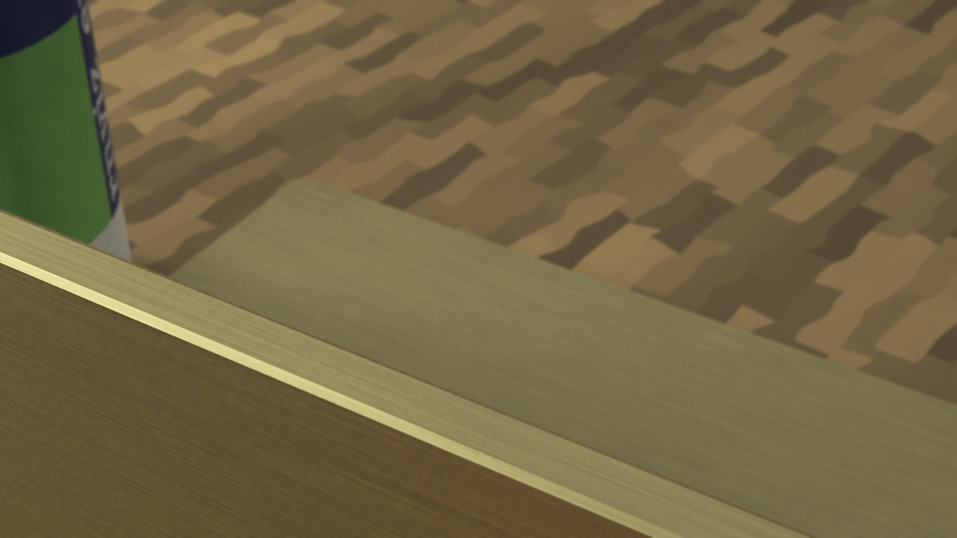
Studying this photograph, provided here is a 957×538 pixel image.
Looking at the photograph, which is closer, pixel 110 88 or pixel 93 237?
pixel 93 237

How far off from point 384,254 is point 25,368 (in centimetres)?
33.0

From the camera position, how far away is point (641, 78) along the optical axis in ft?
2.33

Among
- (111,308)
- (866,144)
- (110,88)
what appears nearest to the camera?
(111,308)

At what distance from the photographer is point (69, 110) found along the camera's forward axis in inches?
20.57

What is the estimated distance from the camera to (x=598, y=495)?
0.20 m

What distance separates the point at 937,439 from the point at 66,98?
0.915 ft

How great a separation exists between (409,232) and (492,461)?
400 millimetres

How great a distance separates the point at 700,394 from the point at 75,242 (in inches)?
12.44

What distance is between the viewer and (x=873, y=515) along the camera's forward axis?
1.583 feet

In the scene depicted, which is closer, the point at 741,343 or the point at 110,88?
the point at 741,343

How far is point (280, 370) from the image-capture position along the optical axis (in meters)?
0.22

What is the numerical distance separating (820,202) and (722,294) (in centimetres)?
6.9

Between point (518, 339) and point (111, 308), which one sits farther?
point (518, 339)

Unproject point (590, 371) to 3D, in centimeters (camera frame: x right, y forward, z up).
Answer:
(3.5, 53.6, -3.2)

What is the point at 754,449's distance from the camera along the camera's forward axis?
0.51m

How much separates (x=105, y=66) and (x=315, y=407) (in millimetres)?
537

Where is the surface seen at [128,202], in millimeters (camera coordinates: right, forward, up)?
(-130, 641, 25)

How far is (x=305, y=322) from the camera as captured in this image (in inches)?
22.03

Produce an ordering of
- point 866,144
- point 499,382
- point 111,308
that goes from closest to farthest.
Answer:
point 111,308, point 499,382, point 866,144

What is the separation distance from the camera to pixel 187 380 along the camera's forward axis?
0.23 m

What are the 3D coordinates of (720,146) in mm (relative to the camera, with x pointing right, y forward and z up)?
(93, 665, 47)

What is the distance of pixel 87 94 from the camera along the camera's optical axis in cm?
53.1
